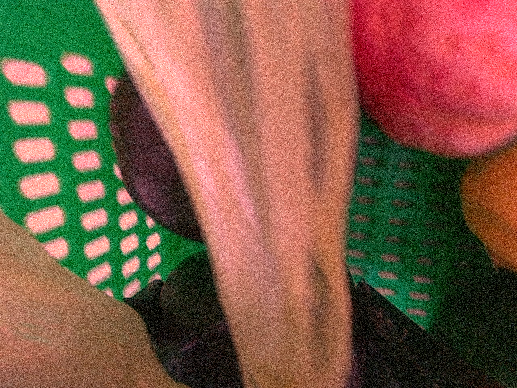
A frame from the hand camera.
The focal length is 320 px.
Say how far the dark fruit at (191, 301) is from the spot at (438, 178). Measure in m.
about 0.085 metres

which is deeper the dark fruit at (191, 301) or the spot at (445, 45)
the dark fruit at (191, 301)

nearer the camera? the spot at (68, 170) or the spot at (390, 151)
the spot at (68, 170)

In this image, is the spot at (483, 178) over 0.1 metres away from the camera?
no

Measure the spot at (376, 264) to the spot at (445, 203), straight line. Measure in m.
about 0.030 metres

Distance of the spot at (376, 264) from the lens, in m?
about 0.112 metres

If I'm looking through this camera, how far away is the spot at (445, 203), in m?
about 0.104 metres

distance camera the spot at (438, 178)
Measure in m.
about 0.102 metres

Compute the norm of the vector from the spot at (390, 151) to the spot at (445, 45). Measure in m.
about 0.057 metres

